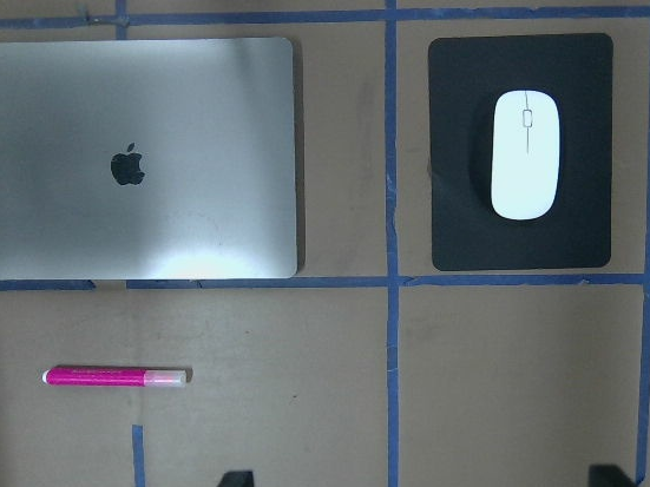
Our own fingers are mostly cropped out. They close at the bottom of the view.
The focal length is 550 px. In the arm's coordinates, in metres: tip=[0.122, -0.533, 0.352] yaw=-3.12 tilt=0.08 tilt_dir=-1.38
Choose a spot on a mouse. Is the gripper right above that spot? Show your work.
Mouse: pixel (525, 152)
Spot straight below the gripper: (397, 332)
Offset right in the image ~ 0.114 m
Offset up in the image ~ 0.159 m
Image right, in the arm's axes = (cos(yaw), sin(yaw)) = (cos(-3.12), sin(-3.12)) = (-1.000, -0.022)
Image up, in the arm's axes = (-sin(yaw), cos(yaw)) = (0.022, -1.000)
Move = offset right * image right + offset up * image up = 0.114 * (-1.000, -0.022) + 0.159 * (0.022, -1.000) = (-0.111, -0.162) m
New position = tip + move = (0.122, -0.533) + (-0.111, -0.162) = (0.011, -0.695) m
Length of the move = sqrt((-0.111)**2 + (-0.162)**2) = 0.196 m
Lined up (within 0.02 m)? 0.196 >= 0.02, so no
